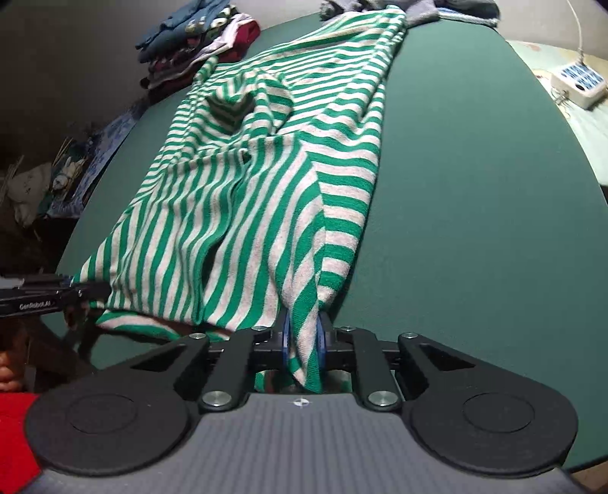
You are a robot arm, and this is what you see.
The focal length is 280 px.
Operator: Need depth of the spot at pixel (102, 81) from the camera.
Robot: About 71.2cm.
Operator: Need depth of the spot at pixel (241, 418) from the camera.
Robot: About 4.9cm.
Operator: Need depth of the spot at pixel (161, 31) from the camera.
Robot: About 42.5cm.
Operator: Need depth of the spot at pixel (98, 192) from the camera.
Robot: About 45.8cm.
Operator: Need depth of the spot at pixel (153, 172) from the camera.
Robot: About 35.5cm.
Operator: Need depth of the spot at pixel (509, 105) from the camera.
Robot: About 19.2cm.
